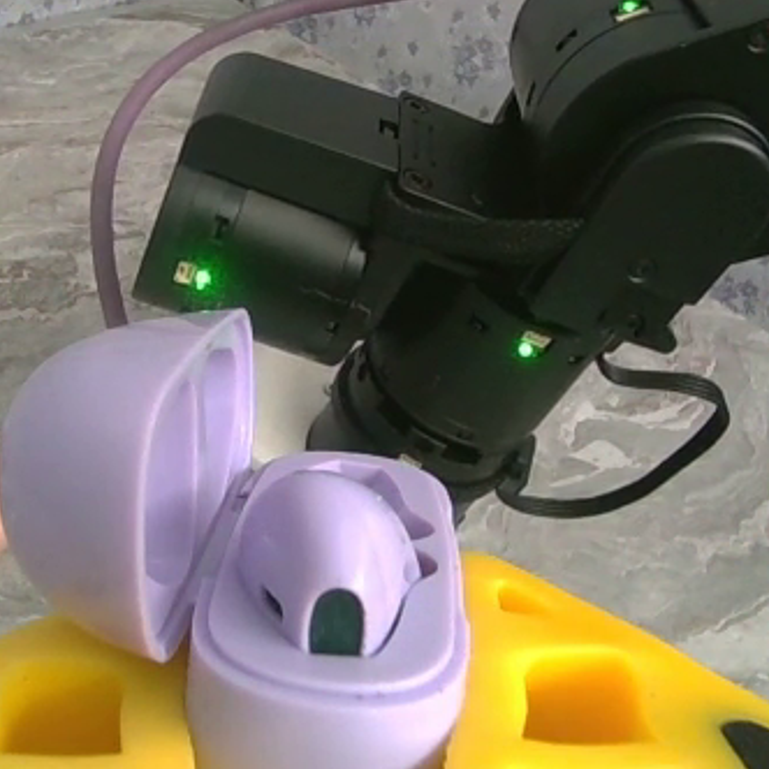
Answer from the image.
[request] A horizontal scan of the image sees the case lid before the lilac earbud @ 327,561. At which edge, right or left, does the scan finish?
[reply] right
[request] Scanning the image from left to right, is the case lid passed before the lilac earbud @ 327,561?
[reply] yes
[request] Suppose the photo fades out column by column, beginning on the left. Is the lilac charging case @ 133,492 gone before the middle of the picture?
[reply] yes
